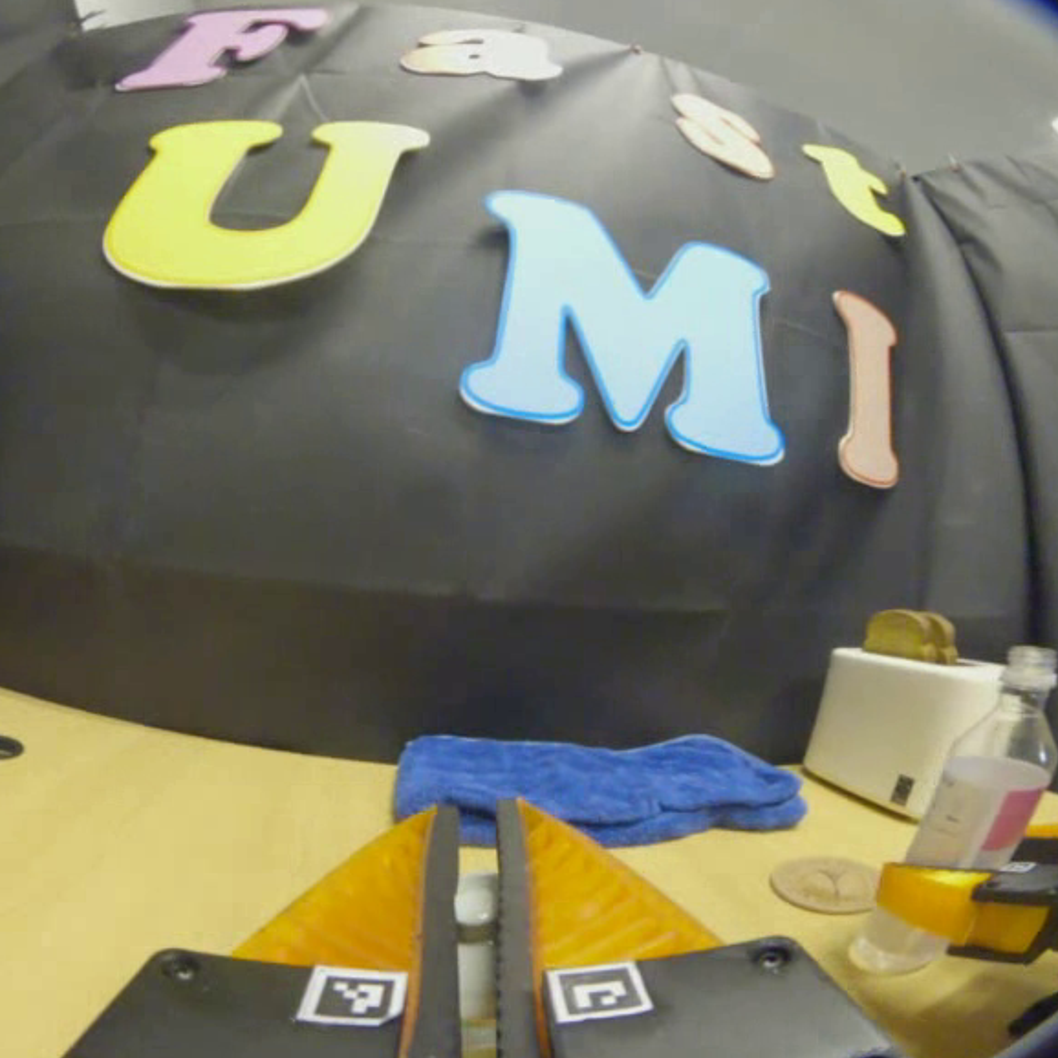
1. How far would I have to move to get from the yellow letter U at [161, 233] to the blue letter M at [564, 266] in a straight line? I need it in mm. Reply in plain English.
A string stretched from the yellow letter U at [161, 233] to the blue letter M at [564, 266] would measure 442 mm.
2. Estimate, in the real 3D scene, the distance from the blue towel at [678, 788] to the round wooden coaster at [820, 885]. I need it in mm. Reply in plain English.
distance from the blue towel at [678, 788] to the round wooden coaster at [820, 885] is roughly 172 mm
